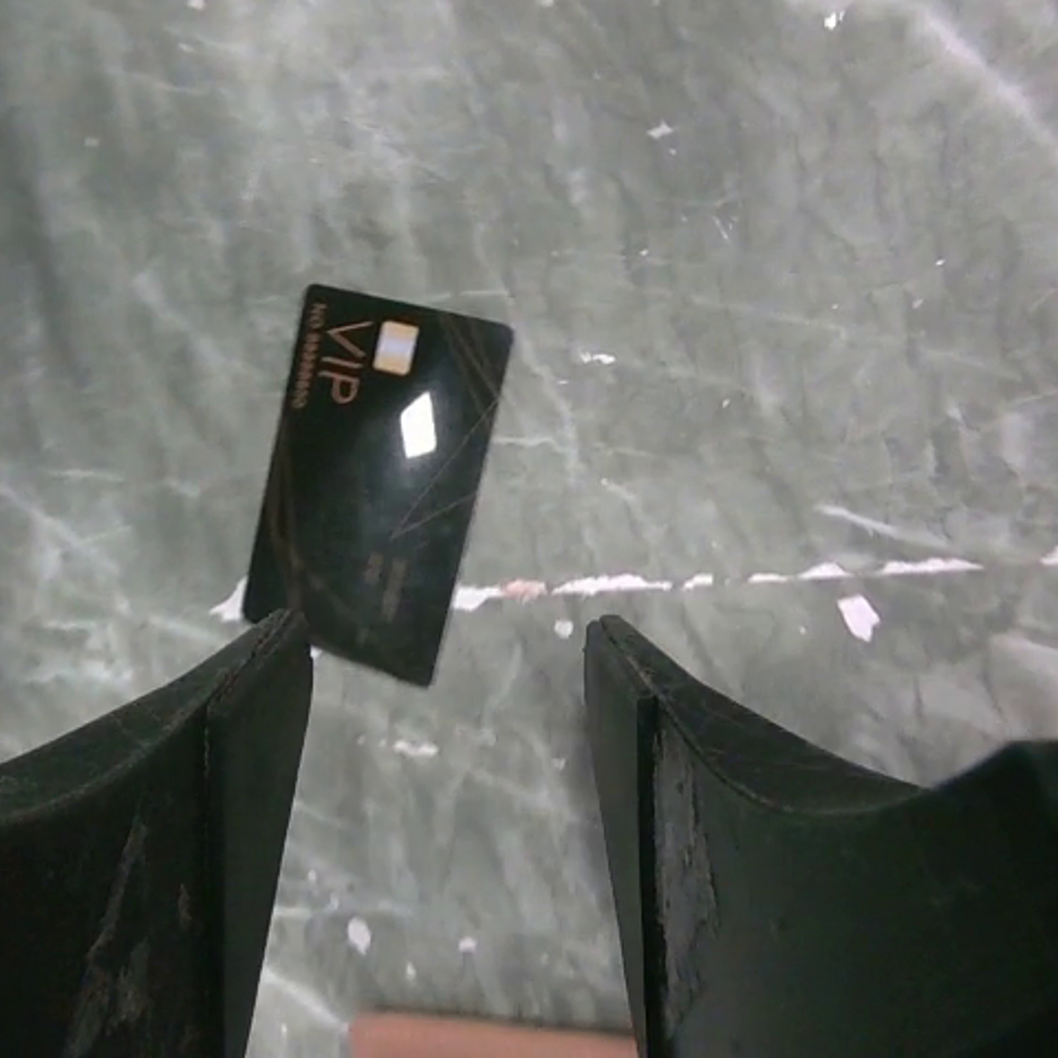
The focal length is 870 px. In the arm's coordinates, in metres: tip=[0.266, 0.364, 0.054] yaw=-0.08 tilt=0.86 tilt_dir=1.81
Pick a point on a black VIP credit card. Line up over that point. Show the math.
Black VIP credit card: at (391, 397)
Where the gripper would land: (538, 583)
Error right in the picture ≈ -0.035 m
Error up in the picture ≈ 0.041 m
Picture right, in the arm's axes = (cos(yaw), sin(yaw)) = (cos(-0.08), sin(-0.08)) = (0.997, -0.080)
Picture up, in the arm's axes = (-sin(yaw), cos(yaw)) = (0.080, 0.997)
Move = error right · picture right + error up · picture up = -0.035 · (0.997, -0.080) + 0.041 · (0.080, 0.997) = (-0.032, 0.044) m
New position = tip + move = (0.266, 0.364) + (-0.032, 0.044) = (0.234, 0.408) m
Length of the move = √((-0.032)² + 0.044²) = 0.054 m
Lined up before the move (within 0.02 m)? 0.054 ≥ 0.02, so no
